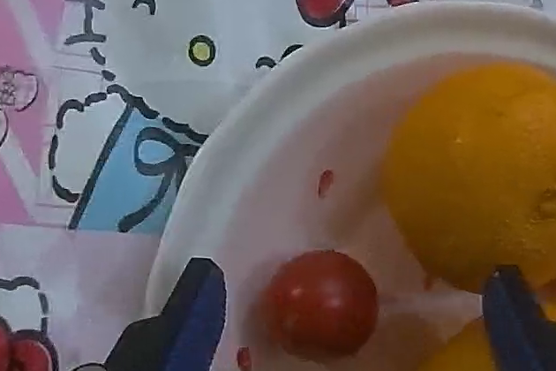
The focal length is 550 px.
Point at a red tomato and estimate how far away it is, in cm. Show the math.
Location: (321, 300)
Edge pixels: (265, 311), (376, 298)
Size in the image = sqrt((376 - 265)^2 + (311 - 298)^2) = 112 px
Physical size: about 2.9 cm
Distance from the camera = focal length * physical size / size in the image = 550 * 2.9 / 112 = 14.2 cm
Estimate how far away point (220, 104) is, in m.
0.159
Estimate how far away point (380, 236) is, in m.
0.164
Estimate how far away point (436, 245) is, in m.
0.132
